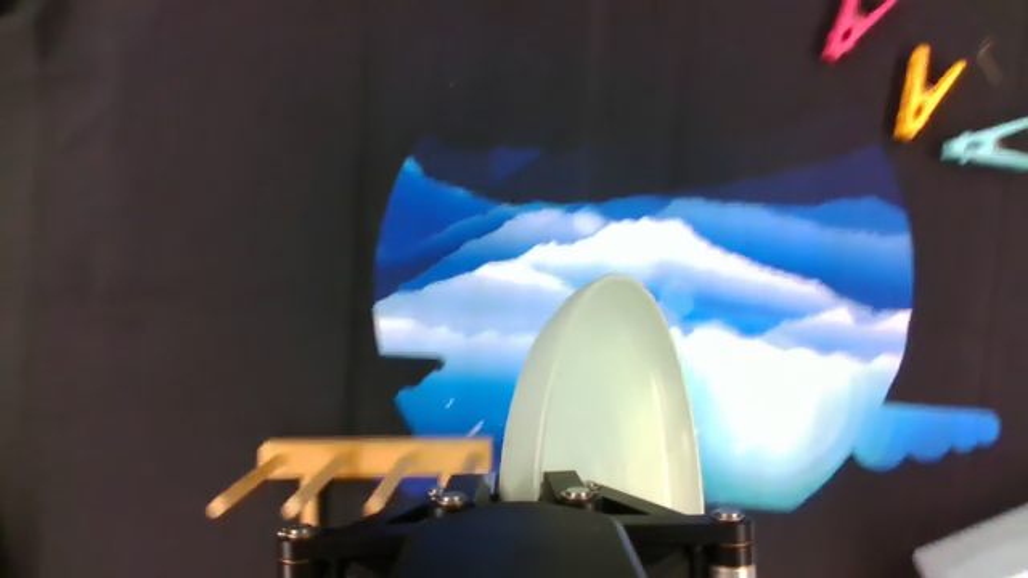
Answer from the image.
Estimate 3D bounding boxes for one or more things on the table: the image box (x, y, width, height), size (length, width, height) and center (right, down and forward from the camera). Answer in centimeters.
1. wooden rack: [206, 437, 287, 88]; [18.2, 5.7, 7.4]; [-10.8, 13.0, 46.8] cm

